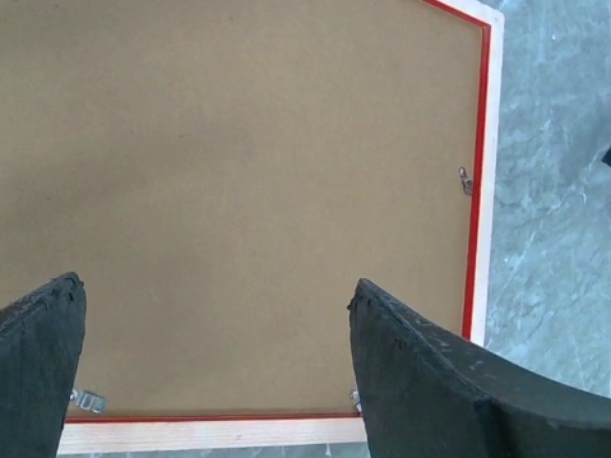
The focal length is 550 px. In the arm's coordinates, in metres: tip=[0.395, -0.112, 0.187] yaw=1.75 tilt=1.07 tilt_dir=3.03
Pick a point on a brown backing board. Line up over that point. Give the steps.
Brown backing board: at (148, 110)
Going straight down, the gripper lands at: (84, 284)
Error right in the image ≈ 0.030 m
Error up in the image ≈ 0.099 m
Image right, in the arm's axes = (cos(yaw), sin(yaw)) = (cos(1.75), sin(1.75)) = (-0.178, 0.984)
Image up, in the arm's axes = (-sin(yaw), cos(yaw)) = (-0.984, -0.178)
Move = error right × image right + error up × image up = 0.030 × (-0.178, 0.984) + 0.099 × (-0.984, -0.178) = (-0.103, 0.012) m
Target = tip + move = (0.395, -0.112) + (-0.103, 0.012) = (0.292, -0.100) m
Length of the move = √((-0.103)² + 0.012²) = 0.104 m
Lined up already (within 0.02 m)? 0.104 ≥ 0.02, so no
